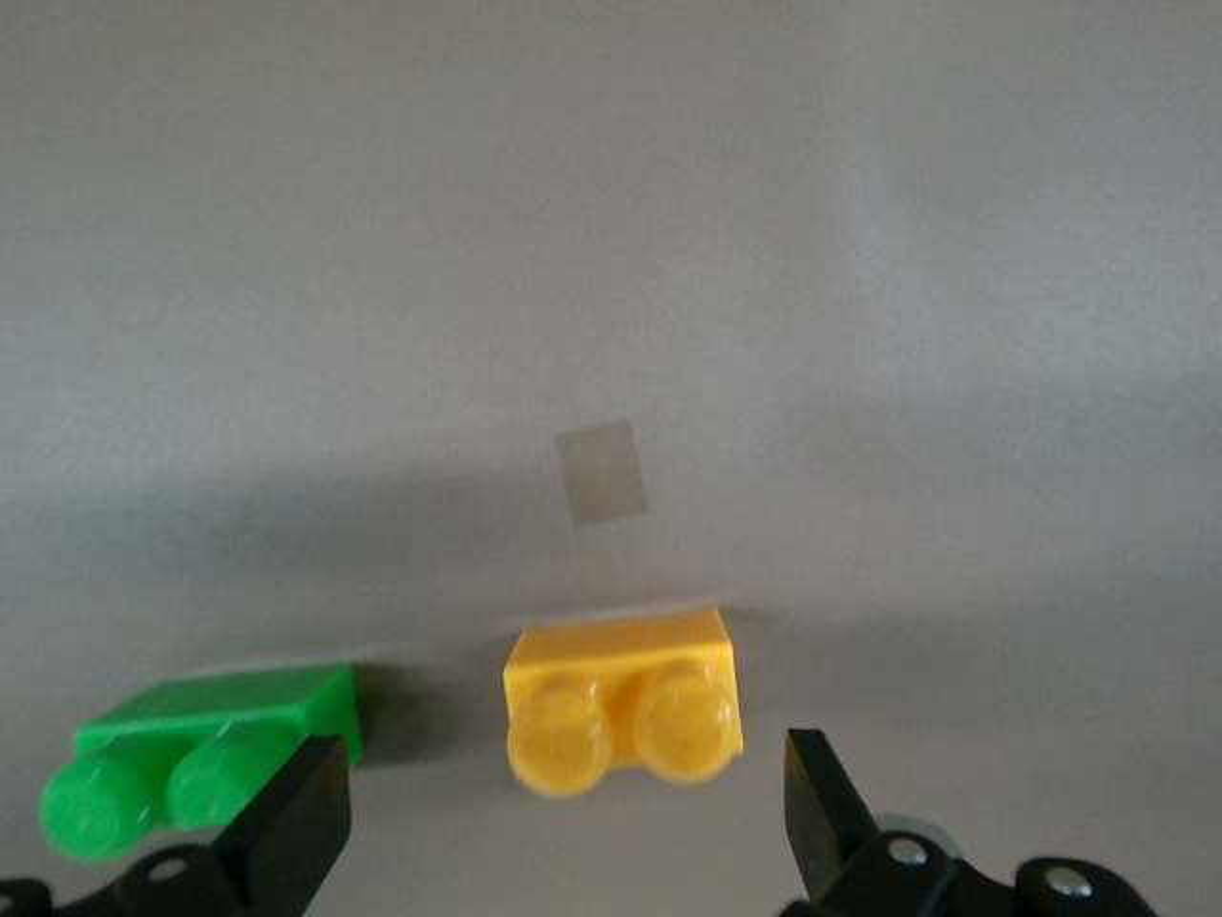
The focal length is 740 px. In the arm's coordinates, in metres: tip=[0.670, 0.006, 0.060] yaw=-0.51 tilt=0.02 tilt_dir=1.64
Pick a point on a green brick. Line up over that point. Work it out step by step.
Green brick: pixel (201, 751)
Where the gripper would land: (576, 712)
Gap right in the picture ≈ -0.095 m
Gap up in the picture ≈ -0.010 m
Picture right, in the arm's axes = (cos(yaw), sin(yaw)) = (cos(-0.51), sin(-0.51)) = (0.873, -0.488)
Picture up, in the arm's axes = (-sin(yaw), cos(yaw)) = (0.488, 0.873)
Move = gap right * picture right + gap up * picture up = -0.095 * (0.873, -0.488) + (-0.010) * (0.488, 0.873) = (-0.088, 0.038) m
New position = tip + move = (0.670, 0.006) + (-0.088, 0.038) = (0.582, 0.044) m
Distance to move = sqrt((-0.088)^2 + 0.038^2) = 0.096 m
Lined up to begin with (within 0.02 m)? 0.096 >= 0.02, so no
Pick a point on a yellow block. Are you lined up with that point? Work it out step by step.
Yellow block: pixel (621, 703)
Where the gripper would land: (576, 712)
Gap right in the picture ≈ 0.011 m
Gap up in the picture ≈ -0.003 m
Picture right, in the arm's axes = (cos(yaw), sin(yaw)) = (cos(-0.51), sin(-0.51)) = (0.873, -0.488)
Picture up, in the arm's axes = (-sin(yaw), cos(yaw)) = (0.488, 0.873)
Move = gap right * picture right + gap up * picture up = 0.011 * (0.873, -0.488) + (-0.003) * (0.488, 0.873) = (0.008, -0.008) m
New position = tip + move = (0.670, 0.006) + (0.008, -0.008) = (0.678, -0.002) m
Distance to move = sqrt(0.008^2 + (-0.008)^2) = 0.011 m
Lined up (within 0.02 m)? 0.011 < 0.02, so yes
